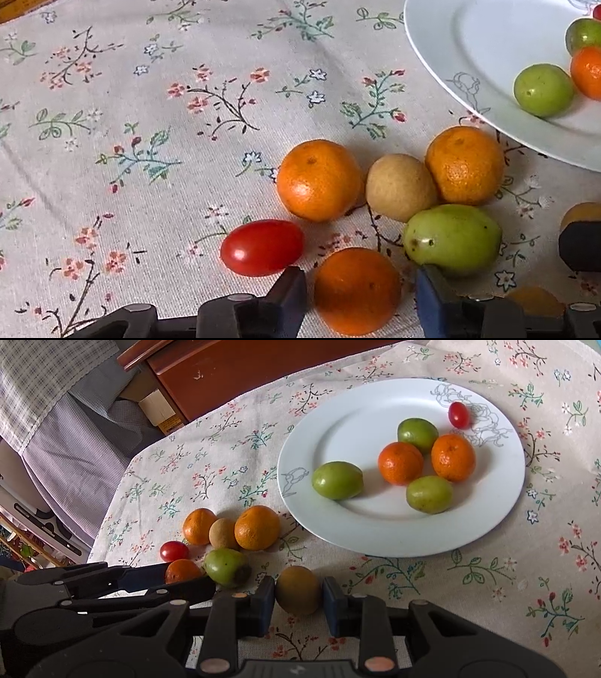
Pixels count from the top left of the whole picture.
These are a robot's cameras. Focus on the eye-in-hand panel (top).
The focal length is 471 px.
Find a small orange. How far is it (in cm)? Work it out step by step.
Location: (358, 290)
Edge pixels: (358, 248), (358, 336)
Apparent span = 336 - 248 = 88 px
Real span ≈ 3.0 cm
Depth = focal length * real span / apparent span = 471 * 3.0 / 88 = 16.1 cm
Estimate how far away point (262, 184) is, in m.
0.20
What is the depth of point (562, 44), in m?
0.28
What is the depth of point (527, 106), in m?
0.22
